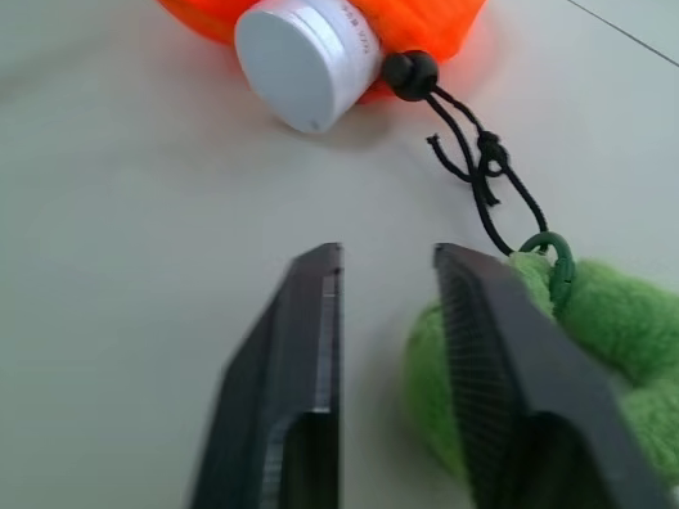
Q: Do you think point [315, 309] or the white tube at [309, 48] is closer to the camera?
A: Point [315, 309], by the look of it.
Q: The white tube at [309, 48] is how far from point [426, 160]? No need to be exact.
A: They're about 5 cm apart.
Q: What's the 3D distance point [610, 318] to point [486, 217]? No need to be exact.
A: Roughly 4 cm in a straight line.
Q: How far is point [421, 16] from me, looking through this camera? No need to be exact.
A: It's 17 cm away.
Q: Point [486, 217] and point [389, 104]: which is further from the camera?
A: Point [389, 104] lies farther out.
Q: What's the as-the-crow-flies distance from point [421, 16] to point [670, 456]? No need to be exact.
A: ~14 cm
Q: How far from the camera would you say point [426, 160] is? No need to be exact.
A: Approximately 17 cm.
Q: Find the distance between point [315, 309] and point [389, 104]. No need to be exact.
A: 13 cm
